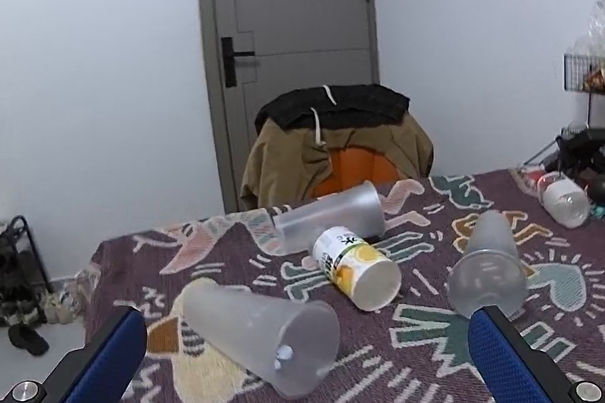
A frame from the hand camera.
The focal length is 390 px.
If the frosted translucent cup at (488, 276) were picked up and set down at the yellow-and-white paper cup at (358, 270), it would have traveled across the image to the left.
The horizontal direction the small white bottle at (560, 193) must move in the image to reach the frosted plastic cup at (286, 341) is left.
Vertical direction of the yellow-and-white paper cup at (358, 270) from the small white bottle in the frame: down
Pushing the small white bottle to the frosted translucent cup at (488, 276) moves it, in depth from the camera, closer
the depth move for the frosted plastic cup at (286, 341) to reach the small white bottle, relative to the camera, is farther
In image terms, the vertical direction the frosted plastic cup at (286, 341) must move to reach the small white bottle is up.
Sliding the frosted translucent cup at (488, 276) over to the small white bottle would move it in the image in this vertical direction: up.
